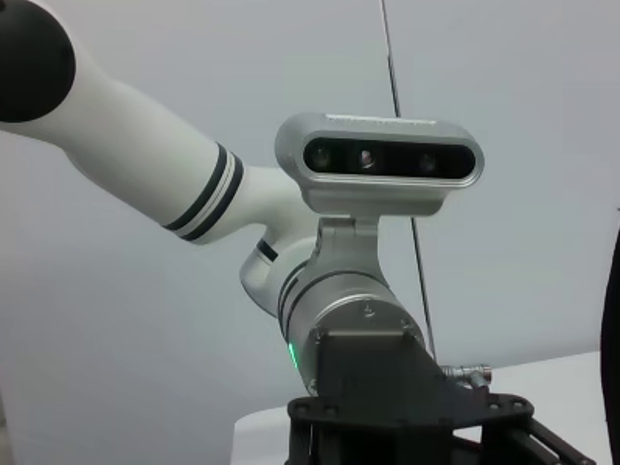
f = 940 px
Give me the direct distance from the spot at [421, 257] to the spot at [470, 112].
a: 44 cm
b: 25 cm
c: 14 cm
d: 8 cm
c

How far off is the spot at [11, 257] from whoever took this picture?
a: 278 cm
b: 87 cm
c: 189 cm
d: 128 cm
b

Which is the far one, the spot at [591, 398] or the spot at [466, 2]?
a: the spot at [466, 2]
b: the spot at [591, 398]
a

